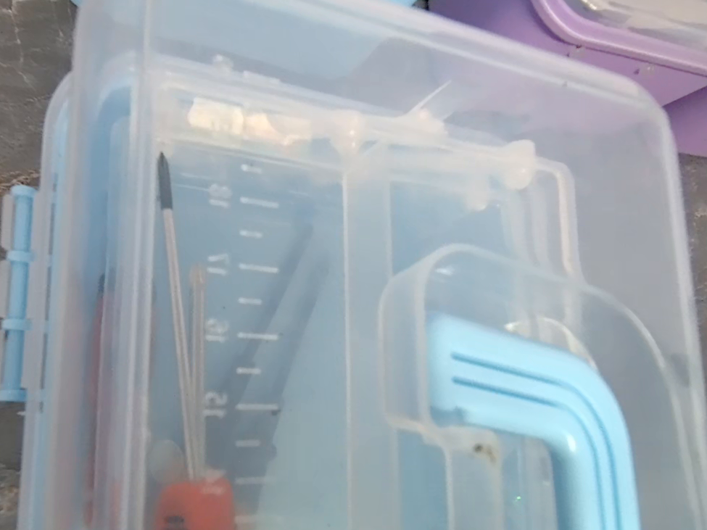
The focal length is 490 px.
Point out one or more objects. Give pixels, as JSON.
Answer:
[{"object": "graduated scale", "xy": [248, 335]}]

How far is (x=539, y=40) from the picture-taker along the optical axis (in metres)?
0.245

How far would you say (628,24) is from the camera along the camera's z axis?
245 millimetres

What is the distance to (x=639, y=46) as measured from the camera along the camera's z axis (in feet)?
0.839

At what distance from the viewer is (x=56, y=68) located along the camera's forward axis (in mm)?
181

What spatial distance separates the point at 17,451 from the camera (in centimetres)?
14.5

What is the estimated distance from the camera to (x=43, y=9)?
18.3 centimetres

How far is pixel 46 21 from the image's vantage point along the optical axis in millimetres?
183
